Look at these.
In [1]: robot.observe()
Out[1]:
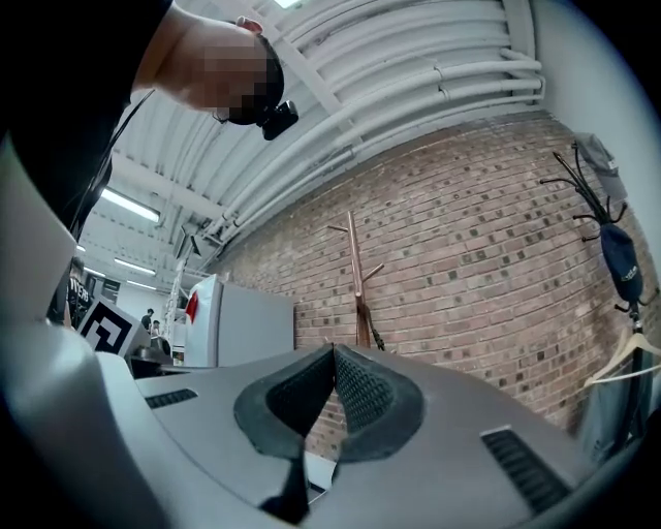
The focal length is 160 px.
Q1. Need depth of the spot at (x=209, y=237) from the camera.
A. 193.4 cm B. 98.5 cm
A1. A. 193.4 cm

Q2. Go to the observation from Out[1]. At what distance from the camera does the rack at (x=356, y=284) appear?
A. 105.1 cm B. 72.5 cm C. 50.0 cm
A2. C. 50.0 cm

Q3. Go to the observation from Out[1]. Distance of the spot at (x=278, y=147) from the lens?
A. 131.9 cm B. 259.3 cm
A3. A. 131.9 cm

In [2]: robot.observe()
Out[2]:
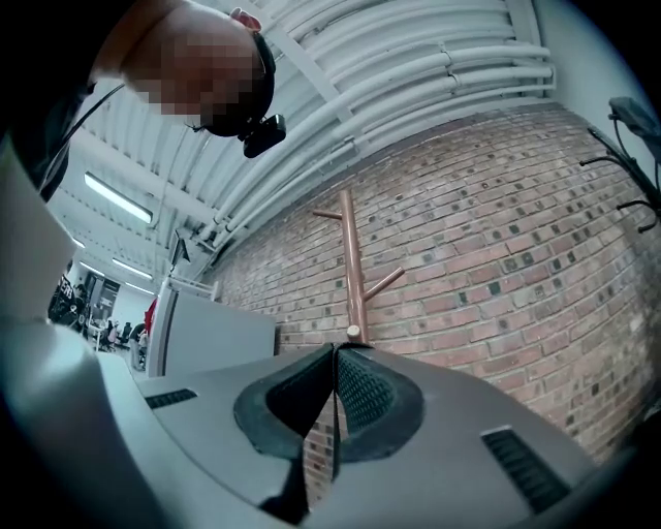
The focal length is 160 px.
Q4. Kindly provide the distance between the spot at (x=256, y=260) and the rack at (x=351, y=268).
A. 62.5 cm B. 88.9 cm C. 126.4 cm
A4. C. 126.4 cm

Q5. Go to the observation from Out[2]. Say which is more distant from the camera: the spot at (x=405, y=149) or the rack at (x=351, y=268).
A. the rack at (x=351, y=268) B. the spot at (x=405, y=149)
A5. B. the spot at (x=405, y=149)

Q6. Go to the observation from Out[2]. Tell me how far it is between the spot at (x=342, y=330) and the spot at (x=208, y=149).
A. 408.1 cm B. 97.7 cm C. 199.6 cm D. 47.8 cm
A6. C. 199.6 cm

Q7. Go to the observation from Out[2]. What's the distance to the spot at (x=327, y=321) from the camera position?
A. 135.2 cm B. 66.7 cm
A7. B. 66.7 cm

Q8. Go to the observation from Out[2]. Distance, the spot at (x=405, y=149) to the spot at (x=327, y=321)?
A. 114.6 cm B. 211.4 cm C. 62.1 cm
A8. A. 114.6 cm

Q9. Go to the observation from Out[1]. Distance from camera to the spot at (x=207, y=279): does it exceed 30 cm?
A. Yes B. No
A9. A. Yes

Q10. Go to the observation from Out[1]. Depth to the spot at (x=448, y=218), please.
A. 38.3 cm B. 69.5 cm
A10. B. 69.5 cm

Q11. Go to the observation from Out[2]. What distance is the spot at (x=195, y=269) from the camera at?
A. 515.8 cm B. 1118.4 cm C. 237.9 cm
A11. C. 237.9 cm

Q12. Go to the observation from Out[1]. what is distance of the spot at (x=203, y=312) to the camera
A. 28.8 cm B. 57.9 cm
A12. B. 57.9 cm

